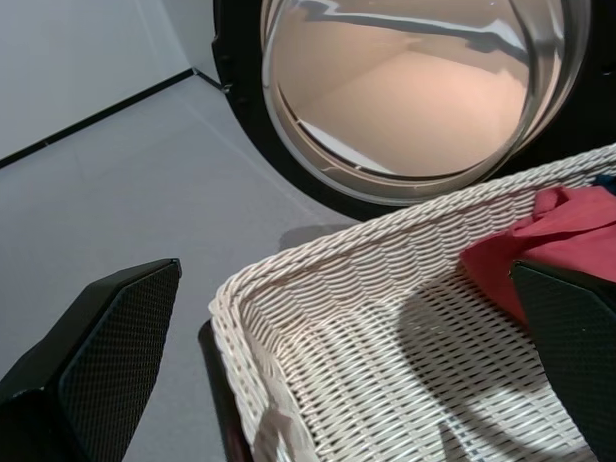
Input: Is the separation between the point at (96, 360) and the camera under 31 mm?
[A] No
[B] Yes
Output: [A] No
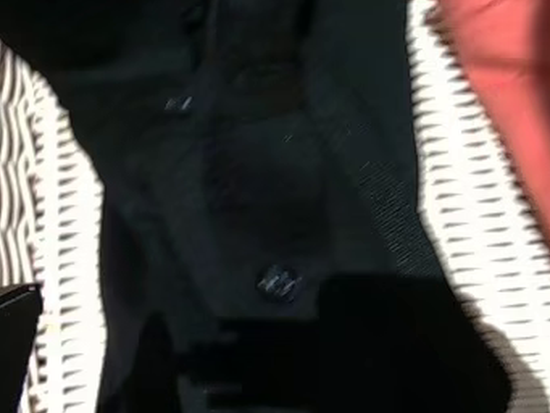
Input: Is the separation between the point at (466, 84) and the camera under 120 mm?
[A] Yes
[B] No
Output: [B] No
